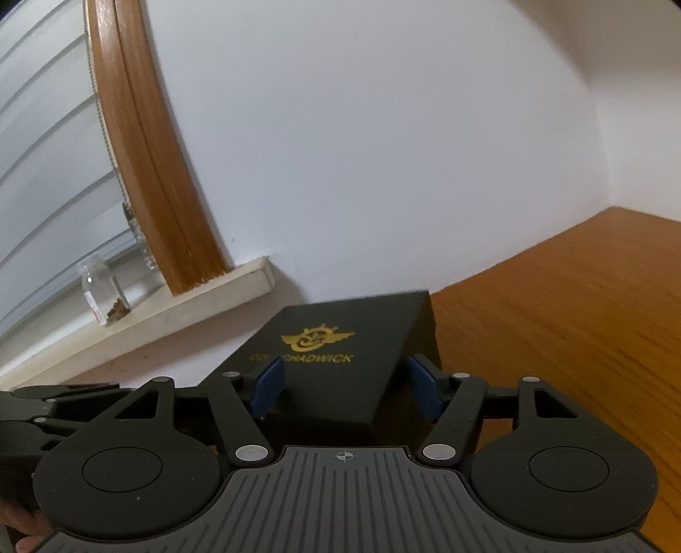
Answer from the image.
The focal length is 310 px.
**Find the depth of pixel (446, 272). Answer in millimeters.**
371 millimeters from the camera.

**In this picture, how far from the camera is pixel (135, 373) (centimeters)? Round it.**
Approximately 33 centimeters.

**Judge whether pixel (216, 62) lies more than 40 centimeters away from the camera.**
no

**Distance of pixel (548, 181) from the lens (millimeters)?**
Depth: 364 millimeters.

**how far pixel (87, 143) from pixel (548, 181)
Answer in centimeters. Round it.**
63 centimeters

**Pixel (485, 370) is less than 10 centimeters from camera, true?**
no

